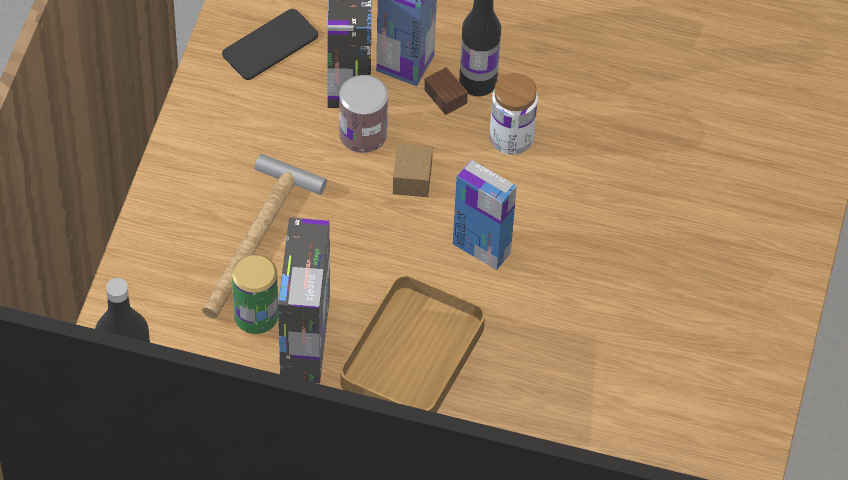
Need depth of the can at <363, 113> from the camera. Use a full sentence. The can at <363, 113> sits 455 centimeters from the camera.
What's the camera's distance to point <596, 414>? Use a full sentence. Seen from the camera, point <596, 414> lies at a depth of 439 centimeters.
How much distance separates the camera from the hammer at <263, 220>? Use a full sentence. In this image, the depth of the hammer at <263, 220> is roughly 454 centimeters.
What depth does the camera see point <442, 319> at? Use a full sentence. Point <442, 319> sits 447 centimeters from the camera.
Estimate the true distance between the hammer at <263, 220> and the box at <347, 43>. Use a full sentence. The direct distance between the hammer at <263, 220> and the box at <347, 43> works out to 30 centimeters.
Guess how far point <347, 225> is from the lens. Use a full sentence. Point <347, 225> sits 457 centimeters from the camera.
